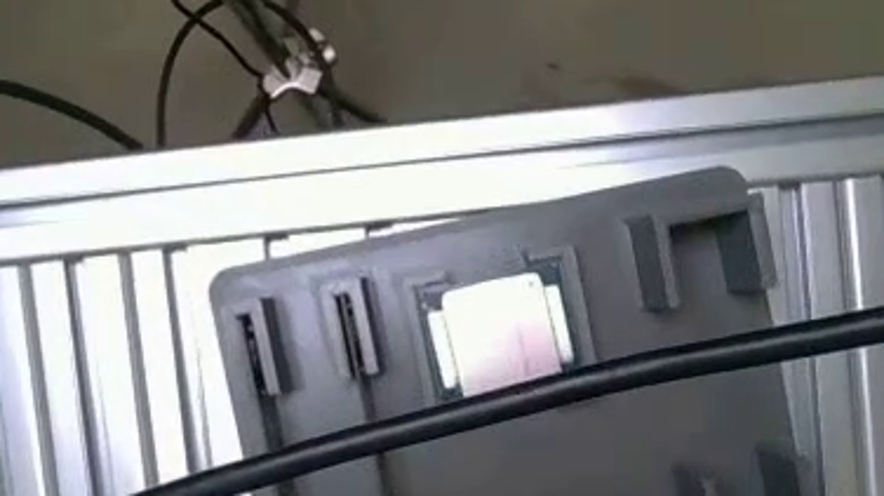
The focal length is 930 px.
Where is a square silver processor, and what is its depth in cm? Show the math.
Location: (501, 334)
Endpoints: (434, 348), (565, 319)
Span in the image = √((565 − 434)² + (348 − 319)²) = 134 px
Actual span ≈ 4.9 cm
Distance from the camera = focal length × actual span / span in the image = 930 × 4.9 / 134 = 34.0 cm
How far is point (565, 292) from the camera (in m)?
0.34
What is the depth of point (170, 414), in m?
0.36
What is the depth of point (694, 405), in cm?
35.1
